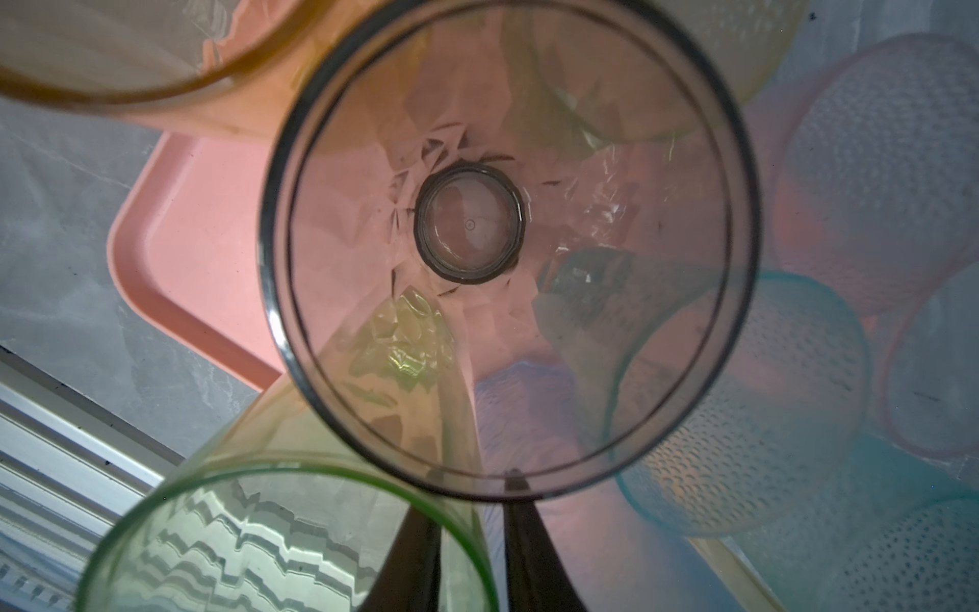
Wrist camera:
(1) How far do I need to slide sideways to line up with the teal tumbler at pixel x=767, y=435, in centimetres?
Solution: right by 8.5
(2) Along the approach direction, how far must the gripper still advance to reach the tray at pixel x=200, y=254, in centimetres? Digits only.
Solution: 10.9
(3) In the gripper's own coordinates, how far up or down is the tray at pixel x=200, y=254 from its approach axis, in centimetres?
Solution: up by 2.6
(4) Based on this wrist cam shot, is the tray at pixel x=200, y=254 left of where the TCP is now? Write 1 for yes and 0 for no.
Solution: 1
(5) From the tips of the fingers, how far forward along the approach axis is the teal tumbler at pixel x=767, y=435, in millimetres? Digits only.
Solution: 13
